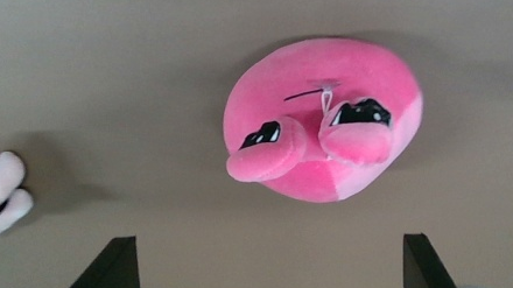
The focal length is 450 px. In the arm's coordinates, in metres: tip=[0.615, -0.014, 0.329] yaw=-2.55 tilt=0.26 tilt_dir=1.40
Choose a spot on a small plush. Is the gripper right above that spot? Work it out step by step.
Small plush: pixel (323, 112)
Where the gripper would land: (333, 71)
Offset right in the picture ~ -0.003 m
Offset up in the picture ~ -0.023 m
Picture right, in the arm's axes = (cos(yaw), sin(yaw)) = (cos(-2.55), sin(-2.55)) = (-0.830, -0.558)
Picture up, in the arm's axes = (-sin(yaw), cos(yaw)) = (0.558, -0.830)
Move = offset right * picture right + offset up * picture up = -0.003 * (-0.830, -0.558) + (-0.023) * (0.558, -0.830) = (-0.010, 0.021) m
Target = tip + move = (0.615, -0.014) + (-0.010, 0.021) = (0.605, 0.007) m
Distance to move = sqrt((-0.010)**2 + 0.021**2) = 0.023 m
Lined up (within 0.02 m)? 0.023 >= 0.02, so no
